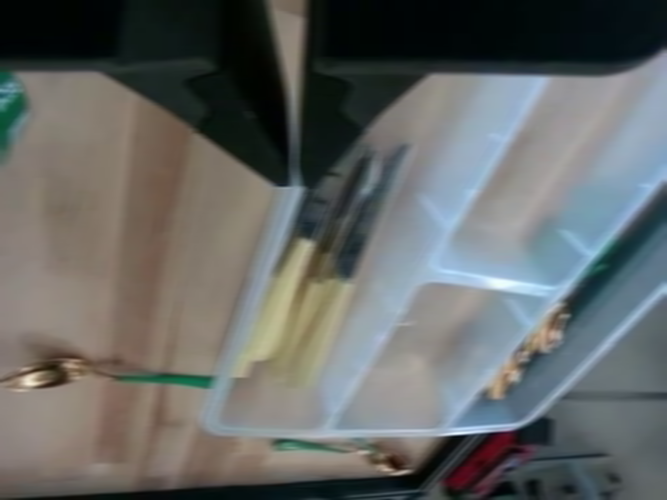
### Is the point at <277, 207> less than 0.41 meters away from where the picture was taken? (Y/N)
Y.

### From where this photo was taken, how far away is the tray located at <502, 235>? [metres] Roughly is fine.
It's about 0.35 meters away.

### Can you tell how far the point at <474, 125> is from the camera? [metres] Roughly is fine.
It's about 0.26 meters away.

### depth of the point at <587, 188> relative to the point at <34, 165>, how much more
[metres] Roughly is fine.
Around 0.08 meters, I think.

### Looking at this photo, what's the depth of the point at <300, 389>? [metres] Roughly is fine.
The point at <300, 389> sits about 0.39 meters away.

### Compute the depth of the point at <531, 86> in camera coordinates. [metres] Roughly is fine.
About 0.22 meters.

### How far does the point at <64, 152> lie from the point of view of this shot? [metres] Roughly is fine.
Approximately 0.24 meters.

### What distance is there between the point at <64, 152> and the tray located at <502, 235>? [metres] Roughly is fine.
~0.30 meters

